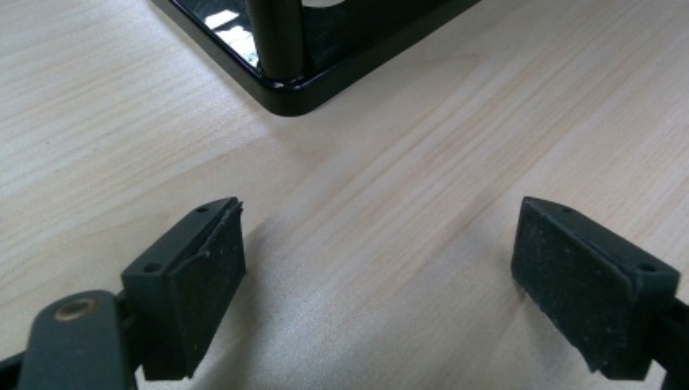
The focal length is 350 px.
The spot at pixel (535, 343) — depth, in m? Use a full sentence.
The spot at pixel (535, 343) is at a depth of 0.094 m.
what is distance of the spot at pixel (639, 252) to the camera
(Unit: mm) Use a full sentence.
The camera is separated from the spot at pixel (639, 252) by 63 mm.
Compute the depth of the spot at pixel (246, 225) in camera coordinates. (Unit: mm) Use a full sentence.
Looking through the camera, the spot at pixel (246, 225) is about 110 mm away.
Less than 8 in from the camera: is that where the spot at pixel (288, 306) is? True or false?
True.
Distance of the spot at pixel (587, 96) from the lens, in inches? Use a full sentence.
The spot at pixel (587, 96) lies at roughly 5.4 in from the camera.
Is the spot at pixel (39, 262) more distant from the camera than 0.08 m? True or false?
True.
